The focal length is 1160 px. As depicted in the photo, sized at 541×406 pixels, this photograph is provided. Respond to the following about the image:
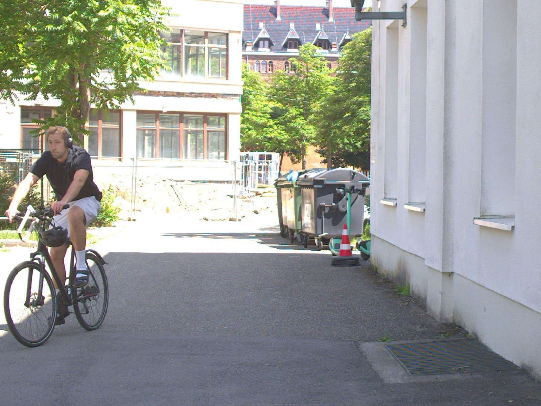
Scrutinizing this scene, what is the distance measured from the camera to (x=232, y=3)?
59.4m

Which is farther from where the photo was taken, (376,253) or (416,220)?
(376,253)

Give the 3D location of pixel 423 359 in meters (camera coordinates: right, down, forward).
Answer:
(1.19, 1.21, 9.03)

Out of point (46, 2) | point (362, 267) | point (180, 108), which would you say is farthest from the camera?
point (180, 108)

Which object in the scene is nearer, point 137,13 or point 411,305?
point 411,305

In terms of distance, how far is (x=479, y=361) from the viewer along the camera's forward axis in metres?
8.79

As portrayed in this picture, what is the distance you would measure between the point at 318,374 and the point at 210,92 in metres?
51.1

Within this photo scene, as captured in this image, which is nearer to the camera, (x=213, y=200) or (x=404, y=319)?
(x=404, y=319)

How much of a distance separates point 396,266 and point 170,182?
32.7 meters

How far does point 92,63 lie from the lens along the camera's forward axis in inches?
1110

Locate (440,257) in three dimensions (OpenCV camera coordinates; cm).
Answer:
(164, 52, 1117)

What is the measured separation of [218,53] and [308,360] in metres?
51.3

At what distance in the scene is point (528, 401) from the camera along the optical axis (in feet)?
23.8

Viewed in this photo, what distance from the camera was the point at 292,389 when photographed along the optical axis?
785 cm

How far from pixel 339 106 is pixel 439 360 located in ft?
200

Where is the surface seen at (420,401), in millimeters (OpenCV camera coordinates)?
(971, 1271, 7481)

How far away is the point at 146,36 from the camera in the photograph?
91.0 ft

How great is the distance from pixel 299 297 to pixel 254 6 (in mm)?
48219

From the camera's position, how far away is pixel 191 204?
4599 cm

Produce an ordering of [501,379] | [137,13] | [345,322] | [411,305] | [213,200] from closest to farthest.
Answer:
[501,379], [345,322], [411,305], [137,13], [213,200]

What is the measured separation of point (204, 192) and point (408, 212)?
33870 mm

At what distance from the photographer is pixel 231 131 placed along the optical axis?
59.9m

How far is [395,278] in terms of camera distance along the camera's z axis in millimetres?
15020
